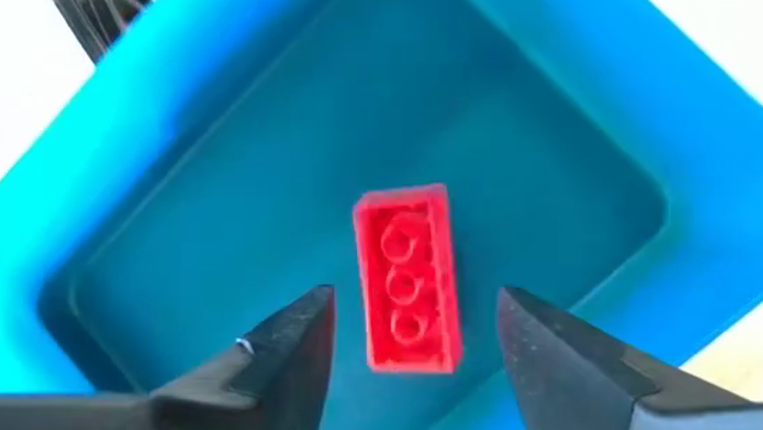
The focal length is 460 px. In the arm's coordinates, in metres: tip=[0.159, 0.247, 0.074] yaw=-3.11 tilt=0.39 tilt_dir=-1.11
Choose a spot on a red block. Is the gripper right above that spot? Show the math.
Red block: at (402, 223)
Where the gripper would land: (438, 283)
Gap right in the picture ≈ -0.012 m
Gap up in the picture ≈ 0.021 m
Picture right, in the arm's axes = (cos(yaw), sin(yaw)) = (cos(-3.11), sin(-3.11)) = (-1.000, -0.032)
Picture up, in the arm's axes = (-sin(yaw), cos(yaw)) = (0.032, -1.000)
Move = gap right × picture right + gap up × picture up = -0.012 × (-1.000, -0.032) + 0.021 × (0.032, -1.000) = (0.013, -0.021) m
Goal = tip + move = (0.159, 0.247) + (0.013, -0.021) = (0.172, 0.226) m
Distance to move = √(0.013² + (-0.021)²) = 0.025 m
Lined up (within 0.02 m)? 0.025 ≥ 0.02, so no
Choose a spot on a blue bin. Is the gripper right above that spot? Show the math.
Blue bin: at (293, 91)
Where the gripper would land: (438, 283)
Gap right in the picture ≈ -0.065 m
Gap up in the picture ≈ 0.082 m
Picture right, in the arm's axes = (cos(yaw), sin(yaw)) = (cos(-3.11), sin(-3.11)) = (-1.000, -0.032)
Picture up, in the arm's axes = (-sin(yaw), cos(yaw)) = (0.032, -1.000)
Move = gap right × picture right + gap up × picture up = -0.065 × (-1.000, -0.032) + 0.082 × (0.032, -1.000) = (0.068, -0.080) m
Goal = tip + move = (0.159, 0.247) + (0.068, -0.080) = (0.227, 0.167) m
Distance to move = √(0.068² + (-0.080)²) = 0.105 m
Lined up (within 0.02 m)? 0.105 ≥ 0.02, so no
